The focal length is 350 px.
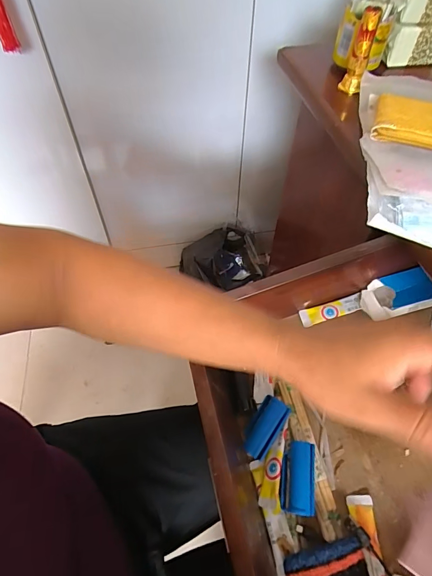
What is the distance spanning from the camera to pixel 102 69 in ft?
2.43

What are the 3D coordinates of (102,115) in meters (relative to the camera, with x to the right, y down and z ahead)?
(-0.313, -0.474, 0.955)

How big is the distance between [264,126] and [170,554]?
0.99m

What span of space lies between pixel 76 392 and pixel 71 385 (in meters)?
0.02

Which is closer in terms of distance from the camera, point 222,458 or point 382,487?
point 222,458

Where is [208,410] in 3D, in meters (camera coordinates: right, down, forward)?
(-0.007, 0.110, 0.323)

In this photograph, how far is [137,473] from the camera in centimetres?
40.6

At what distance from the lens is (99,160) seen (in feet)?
4.46

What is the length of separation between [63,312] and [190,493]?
278mm

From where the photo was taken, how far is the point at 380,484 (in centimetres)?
35.9

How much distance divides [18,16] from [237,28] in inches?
15.54

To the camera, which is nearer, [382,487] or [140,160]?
[382,487]

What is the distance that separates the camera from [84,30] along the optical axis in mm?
622

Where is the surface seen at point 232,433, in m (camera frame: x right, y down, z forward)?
(0.019, 0.174, 0.428)

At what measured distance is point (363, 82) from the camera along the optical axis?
0.43 meters

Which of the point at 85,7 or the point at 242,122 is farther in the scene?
the point at 242,122

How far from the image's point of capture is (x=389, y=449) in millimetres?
373

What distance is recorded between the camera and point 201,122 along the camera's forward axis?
99.7 cm

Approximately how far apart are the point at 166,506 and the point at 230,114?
93.4 cm

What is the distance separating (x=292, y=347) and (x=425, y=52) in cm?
49.3

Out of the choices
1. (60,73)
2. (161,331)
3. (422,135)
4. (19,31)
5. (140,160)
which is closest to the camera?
(161,331)

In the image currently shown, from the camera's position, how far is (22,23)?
0.54 meters

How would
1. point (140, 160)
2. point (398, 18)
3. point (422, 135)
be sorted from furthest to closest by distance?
point (140, 160)
point (398, 18)
point (422, 135)
